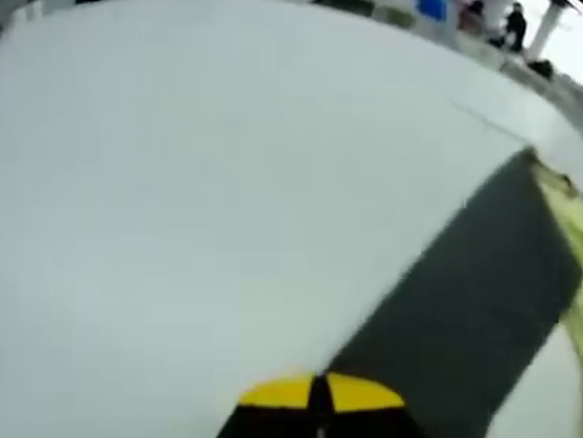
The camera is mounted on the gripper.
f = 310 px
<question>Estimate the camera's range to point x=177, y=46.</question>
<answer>38.7 cm</answer>
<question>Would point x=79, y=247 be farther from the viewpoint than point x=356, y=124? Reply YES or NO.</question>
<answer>NO</answer>
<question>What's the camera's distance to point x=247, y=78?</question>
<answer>33.0 cm</answer>
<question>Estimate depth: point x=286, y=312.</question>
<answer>15.6 cm</answer>
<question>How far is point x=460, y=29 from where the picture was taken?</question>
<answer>169.3 cm</answer>
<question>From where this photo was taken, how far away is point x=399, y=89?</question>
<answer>39.8 cm</answer>
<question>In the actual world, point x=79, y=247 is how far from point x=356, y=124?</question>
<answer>26.8 cm</answer>
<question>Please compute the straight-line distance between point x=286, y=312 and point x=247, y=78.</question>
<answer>28.1 cm</answer>
